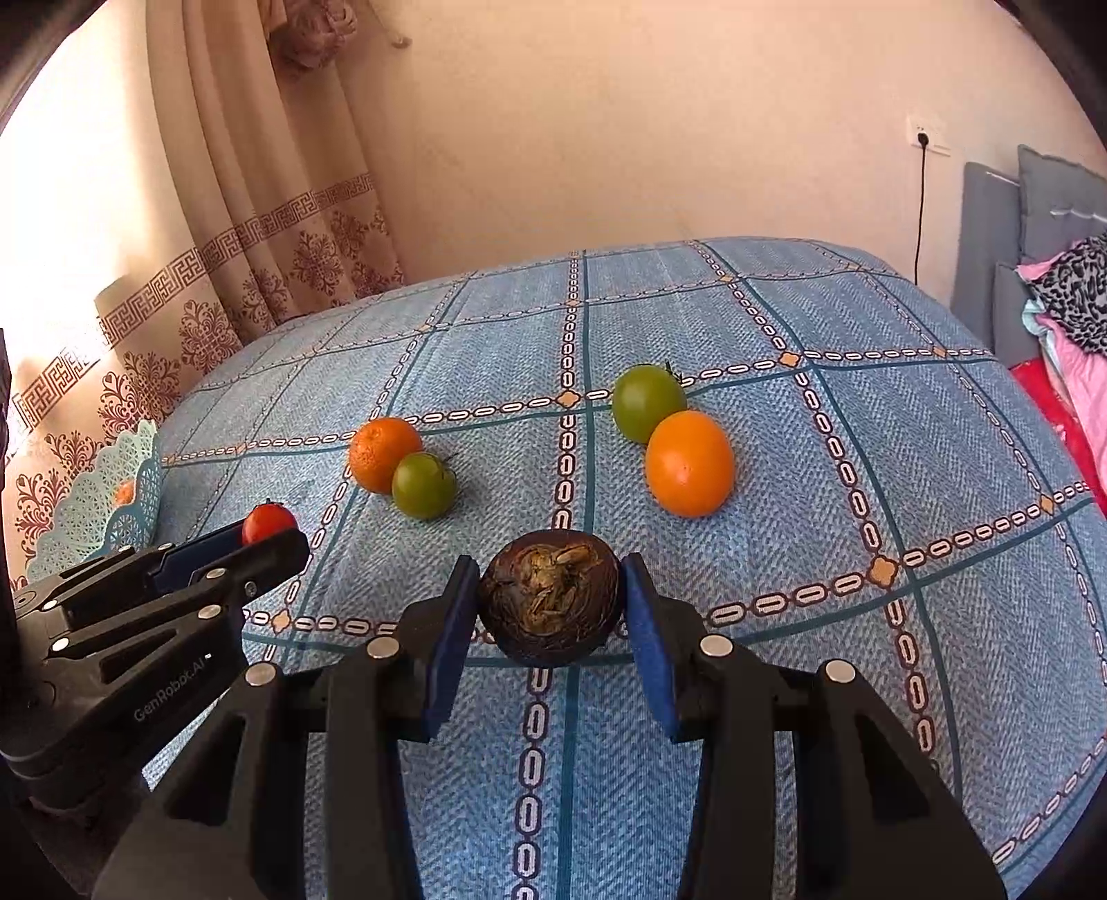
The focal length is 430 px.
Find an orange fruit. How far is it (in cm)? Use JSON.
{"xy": [690, 457], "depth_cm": 14.7}
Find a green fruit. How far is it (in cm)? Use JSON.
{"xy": [647, 395], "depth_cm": 17.8}
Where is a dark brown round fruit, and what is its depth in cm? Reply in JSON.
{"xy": [551, 592], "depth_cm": 10.1}
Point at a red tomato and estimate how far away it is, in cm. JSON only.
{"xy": [267, 520], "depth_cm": 14.2}
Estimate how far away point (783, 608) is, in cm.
12.2
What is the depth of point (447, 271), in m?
1.041
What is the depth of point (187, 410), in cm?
36.4
